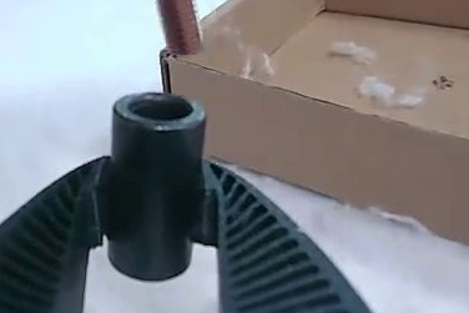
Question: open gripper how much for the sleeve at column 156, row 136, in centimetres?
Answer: 2.2 cm

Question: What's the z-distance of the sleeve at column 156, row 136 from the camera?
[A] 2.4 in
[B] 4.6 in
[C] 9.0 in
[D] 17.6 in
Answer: [B] 4.6 in

